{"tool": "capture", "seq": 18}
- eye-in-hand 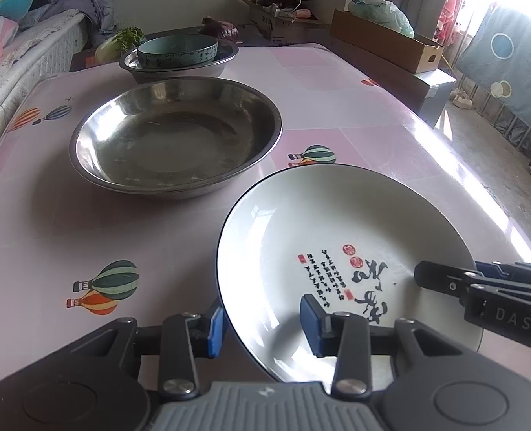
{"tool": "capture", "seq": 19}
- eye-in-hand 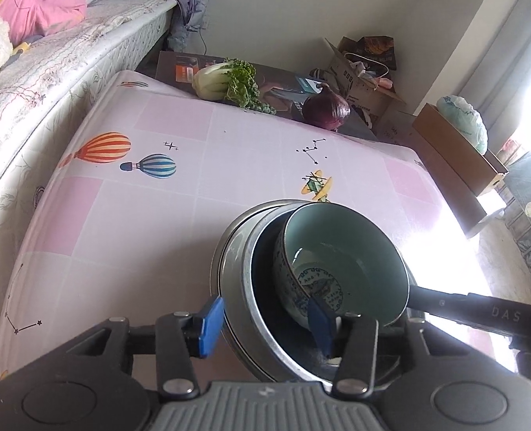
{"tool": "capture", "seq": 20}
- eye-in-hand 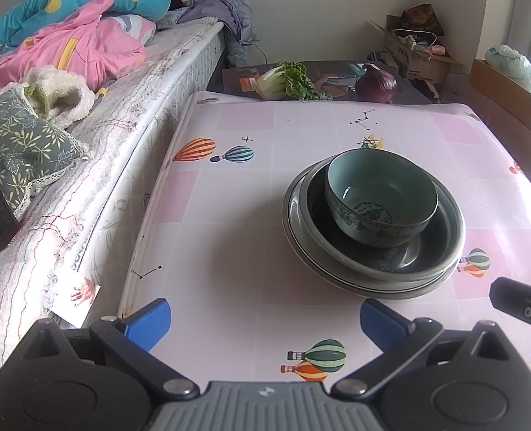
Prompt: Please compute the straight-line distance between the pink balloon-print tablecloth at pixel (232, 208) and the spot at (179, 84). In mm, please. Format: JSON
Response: {"value_mm": 578}

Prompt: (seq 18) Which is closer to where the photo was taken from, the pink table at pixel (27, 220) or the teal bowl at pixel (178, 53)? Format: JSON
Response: {"value": "pink table"}

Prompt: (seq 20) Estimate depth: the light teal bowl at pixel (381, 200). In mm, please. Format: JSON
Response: {"value_mm": 311}

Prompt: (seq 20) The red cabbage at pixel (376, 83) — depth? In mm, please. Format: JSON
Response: {"value_mm": 581}

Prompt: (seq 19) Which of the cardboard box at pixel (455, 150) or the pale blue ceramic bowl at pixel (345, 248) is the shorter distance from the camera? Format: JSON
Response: {"value": "pale blue ceramic bowl"}

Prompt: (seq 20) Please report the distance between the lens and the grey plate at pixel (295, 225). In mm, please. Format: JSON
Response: {"value_mm": 267}

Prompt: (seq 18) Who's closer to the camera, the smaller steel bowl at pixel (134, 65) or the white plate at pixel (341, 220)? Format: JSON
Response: {"value": "white plate"}

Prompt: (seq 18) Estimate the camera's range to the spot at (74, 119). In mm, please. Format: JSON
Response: {"value_mm": 304}

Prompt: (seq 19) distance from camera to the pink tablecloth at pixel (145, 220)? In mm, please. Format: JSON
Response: {"value_mm": 258}

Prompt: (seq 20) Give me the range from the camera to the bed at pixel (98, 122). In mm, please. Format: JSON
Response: {"value_mm": 450}

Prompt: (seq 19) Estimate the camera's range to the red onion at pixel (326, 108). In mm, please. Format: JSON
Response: {"value_mm": 558}

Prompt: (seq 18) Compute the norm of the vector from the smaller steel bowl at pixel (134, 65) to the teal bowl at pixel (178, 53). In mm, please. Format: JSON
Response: {"value_mm": 69}

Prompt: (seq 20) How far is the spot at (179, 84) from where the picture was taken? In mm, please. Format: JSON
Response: {"value_mm": 749}

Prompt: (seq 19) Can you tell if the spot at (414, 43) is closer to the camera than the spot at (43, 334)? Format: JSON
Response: {"value": false}

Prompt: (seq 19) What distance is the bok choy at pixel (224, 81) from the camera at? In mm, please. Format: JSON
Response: {"value_mm": 500}

